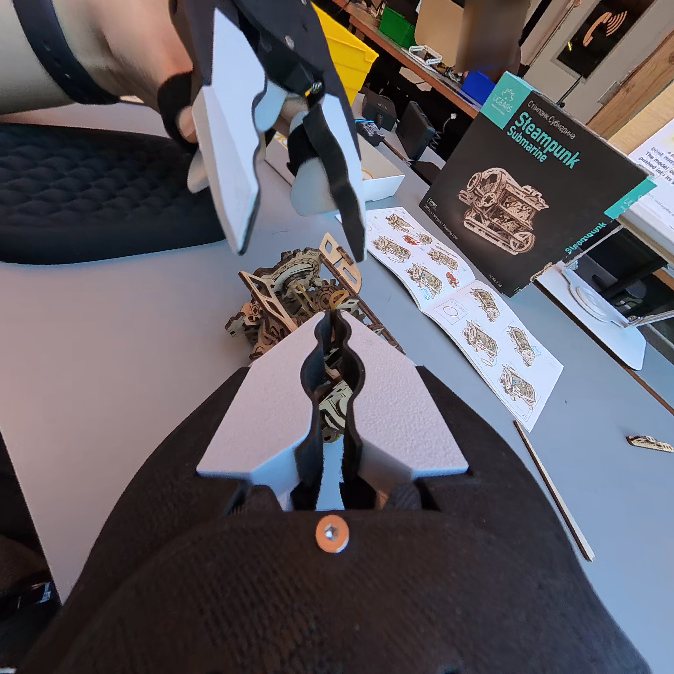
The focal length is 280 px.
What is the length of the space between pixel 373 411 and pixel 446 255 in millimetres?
352

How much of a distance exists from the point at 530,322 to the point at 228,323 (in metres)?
0.388

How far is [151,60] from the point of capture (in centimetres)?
14.2

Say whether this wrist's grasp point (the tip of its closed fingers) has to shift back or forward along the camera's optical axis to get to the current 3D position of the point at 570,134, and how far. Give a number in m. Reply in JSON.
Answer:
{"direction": "forward", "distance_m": 0.140}

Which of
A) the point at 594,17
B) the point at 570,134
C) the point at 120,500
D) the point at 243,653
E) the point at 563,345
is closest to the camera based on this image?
the point at 243,653

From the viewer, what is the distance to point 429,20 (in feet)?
5.371

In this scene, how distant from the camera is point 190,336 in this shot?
0.187m

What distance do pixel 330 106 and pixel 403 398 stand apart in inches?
7.35

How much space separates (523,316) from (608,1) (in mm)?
4835

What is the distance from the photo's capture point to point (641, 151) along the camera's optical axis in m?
0.354

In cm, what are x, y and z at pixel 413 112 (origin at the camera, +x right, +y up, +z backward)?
(15.2, 44.5, -56.1)

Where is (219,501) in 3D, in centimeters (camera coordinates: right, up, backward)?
(-2.4, -3.4, -5.9)

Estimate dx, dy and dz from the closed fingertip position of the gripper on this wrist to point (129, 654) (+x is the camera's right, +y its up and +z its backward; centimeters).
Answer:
(-2.6, -5.6, 11.5)

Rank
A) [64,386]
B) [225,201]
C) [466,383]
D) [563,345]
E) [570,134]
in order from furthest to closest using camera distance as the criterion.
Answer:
1. [563,345]
2. [570,134]
3. [466,383]
4. [64,386]
5. [225,201]

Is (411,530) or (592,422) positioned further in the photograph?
(592,422)

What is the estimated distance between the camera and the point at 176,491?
6.0 centimetres

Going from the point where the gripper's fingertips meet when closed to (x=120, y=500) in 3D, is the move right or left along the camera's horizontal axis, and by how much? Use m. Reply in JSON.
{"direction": "left", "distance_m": 0.043}

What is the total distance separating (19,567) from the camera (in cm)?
14.1

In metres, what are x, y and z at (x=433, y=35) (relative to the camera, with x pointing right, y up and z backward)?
(0.570, 1.782, -1.674)

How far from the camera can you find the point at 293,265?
6.44 inches

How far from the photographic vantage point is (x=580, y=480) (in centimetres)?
25.4

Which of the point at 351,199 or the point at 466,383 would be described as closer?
the point at 351,199

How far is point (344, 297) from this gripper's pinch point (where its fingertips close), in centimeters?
1.0

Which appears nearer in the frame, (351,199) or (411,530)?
(411,530)

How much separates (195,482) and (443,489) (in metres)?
0.054

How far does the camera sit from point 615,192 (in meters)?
0.281

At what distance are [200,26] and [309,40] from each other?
0.075m
